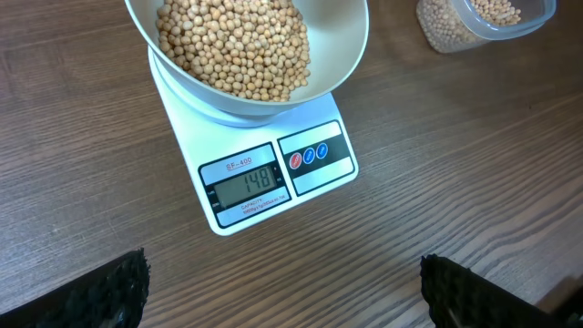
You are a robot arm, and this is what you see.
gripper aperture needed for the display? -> Approximately 2.0 cm
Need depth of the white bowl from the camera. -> Approximately 25.1 cm
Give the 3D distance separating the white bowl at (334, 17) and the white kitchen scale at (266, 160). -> Approximately 13.6 cm
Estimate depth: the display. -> Approximately 25.5 cm
